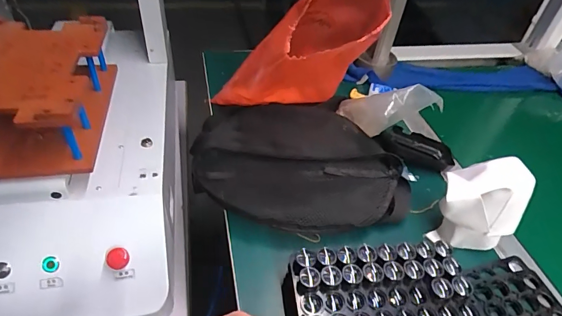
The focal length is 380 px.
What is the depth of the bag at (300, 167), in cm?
56.3
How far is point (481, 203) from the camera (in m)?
0.442
